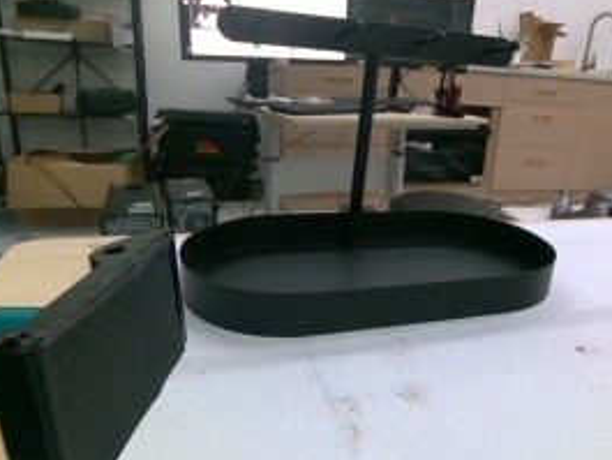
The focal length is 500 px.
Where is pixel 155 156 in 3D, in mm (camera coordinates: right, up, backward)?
(-825, 413, -2908)

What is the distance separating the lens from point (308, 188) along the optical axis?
2.129 m

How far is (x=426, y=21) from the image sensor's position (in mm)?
1996

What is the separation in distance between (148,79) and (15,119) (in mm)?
786

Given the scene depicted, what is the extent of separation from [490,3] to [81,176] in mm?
2709

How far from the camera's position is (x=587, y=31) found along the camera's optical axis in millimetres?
3356

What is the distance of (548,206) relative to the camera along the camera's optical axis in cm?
321.4

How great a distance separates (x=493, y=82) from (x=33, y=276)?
2.959 m

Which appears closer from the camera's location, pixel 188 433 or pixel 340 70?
pixel 188 433

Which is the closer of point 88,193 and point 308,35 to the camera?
point 308,35

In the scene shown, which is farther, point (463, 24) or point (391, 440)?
point (463, 24)

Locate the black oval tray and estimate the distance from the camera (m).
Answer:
(368, 266), 0.428 m

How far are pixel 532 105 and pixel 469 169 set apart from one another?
0.557 m

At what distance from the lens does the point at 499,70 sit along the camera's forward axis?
289.2 centimetres

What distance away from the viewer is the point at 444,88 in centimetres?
192.4

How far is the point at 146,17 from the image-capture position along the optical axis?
9.871ft

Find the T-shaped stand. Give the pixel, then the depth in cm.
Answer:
[366,42], 39.0 cm

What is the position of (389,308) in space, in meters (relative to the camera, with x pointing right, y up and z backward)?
(0.055, -0.052, -0.326)

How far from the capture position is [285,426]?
242mm
